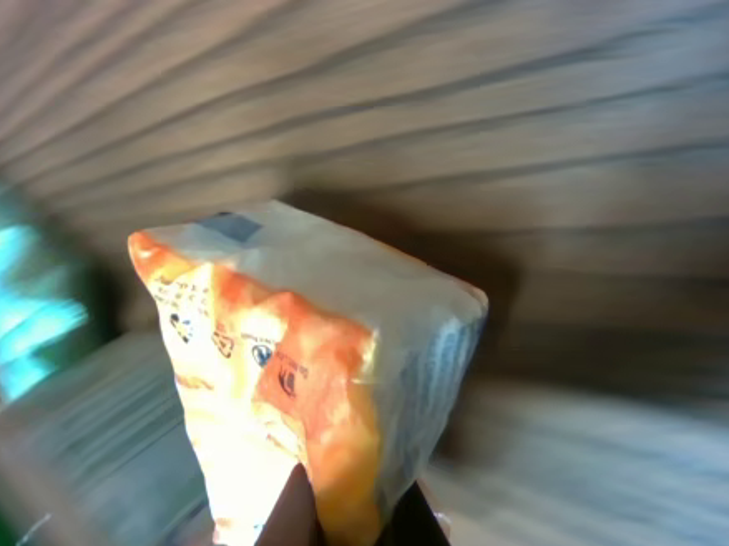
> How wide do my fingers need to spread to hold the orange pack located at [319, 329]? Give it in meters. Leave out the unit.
0.048
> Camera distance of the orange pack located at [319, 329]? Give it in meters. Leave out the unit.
0.068
